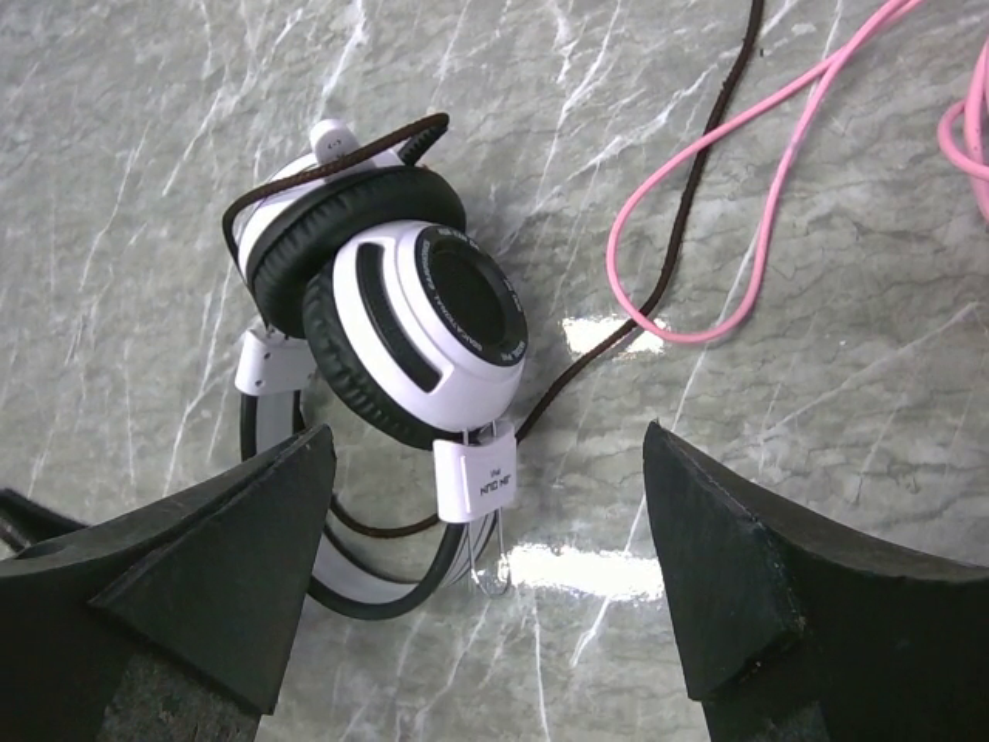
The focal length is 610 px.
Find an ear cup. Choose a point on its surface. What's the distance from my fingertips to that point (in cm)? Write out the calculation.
Where the fingertips would meet: at (484, 443), depth ≈ 14.9 cm
Ear cup: at (300, 243), depth ≈ 23.8 cm
Ahead = object depth − fingertip depth = 23.8 − 14.9 = 8.9 cm
Right of the fingertips ≈ -7.5 cm
Down from the fingertips ≈ -6.7 cm
Distance = √(ahead² + right² + down²) = √(8.9² + (-7.5)² + (-6.7)²) = 13.4 cm
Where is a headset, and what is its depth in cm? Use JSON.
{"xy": [379, 300], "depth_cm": 22.7}
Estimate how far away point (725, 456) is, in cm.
26.1
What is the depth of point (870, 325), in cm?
24.2
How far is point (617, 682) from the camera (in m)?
0.273
